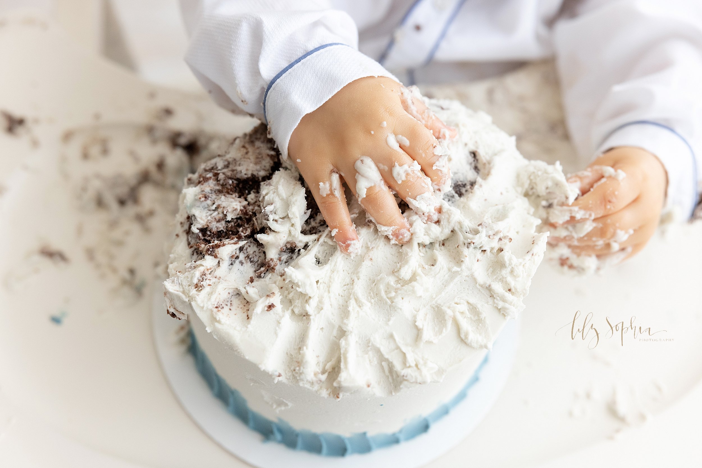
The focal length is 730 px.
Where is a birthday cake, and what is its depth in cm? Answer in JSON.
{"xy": [361, 304], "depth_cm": 29.9}
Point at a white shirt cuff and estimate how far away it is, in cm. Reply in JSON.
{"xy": [312, 86], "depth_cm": 31.6}
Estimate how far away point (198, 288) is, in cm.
29.7
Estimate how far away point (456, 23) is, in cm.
47.4
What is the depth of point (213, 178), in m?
0.324
